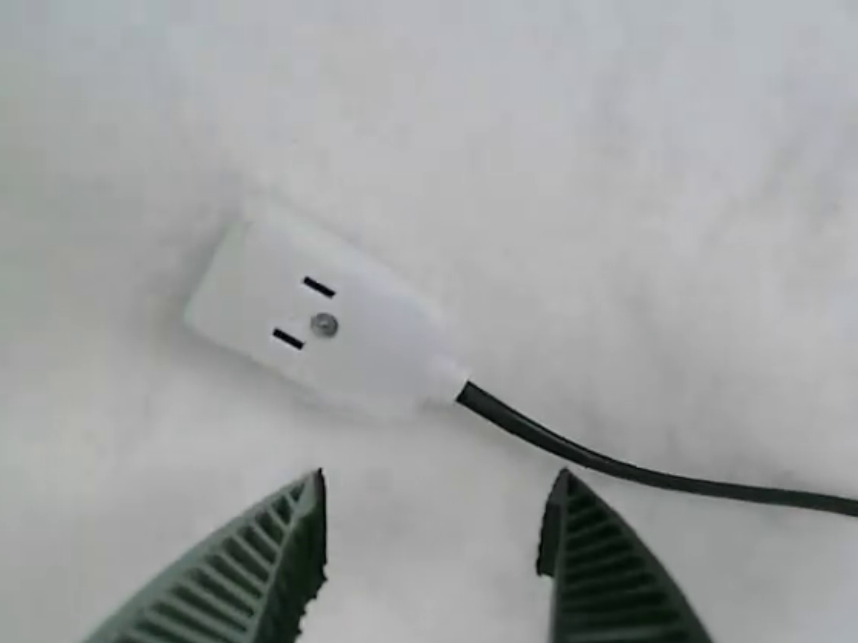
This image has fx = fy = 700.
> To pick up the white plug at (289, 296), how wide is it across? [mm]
26mm
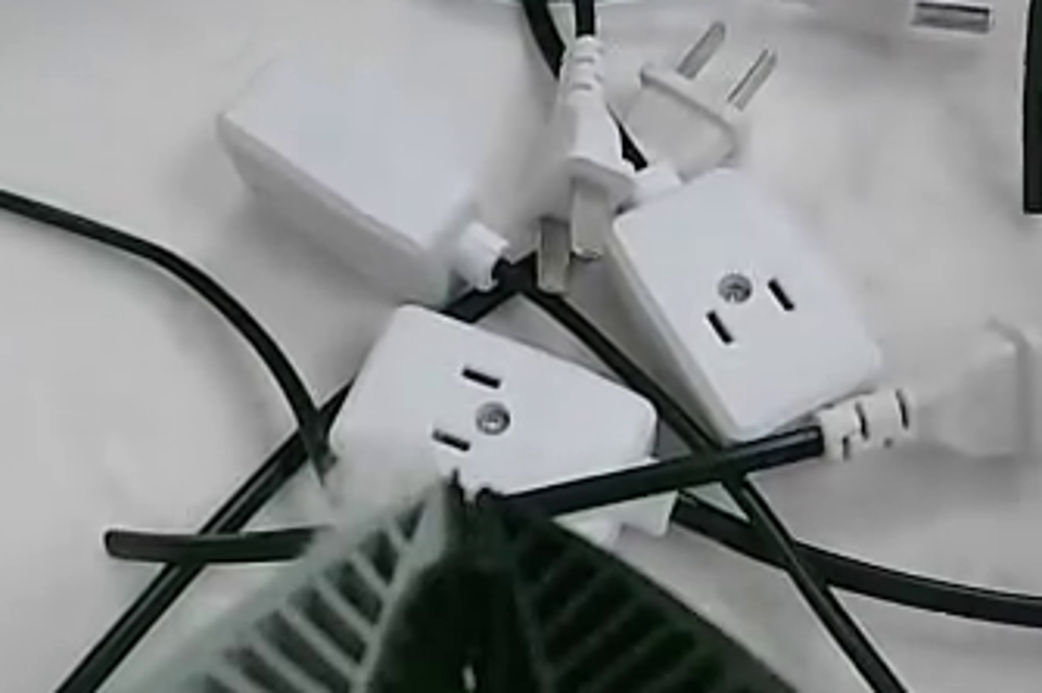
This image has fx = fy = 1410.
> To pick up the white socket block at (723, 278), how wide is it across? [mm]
30mm
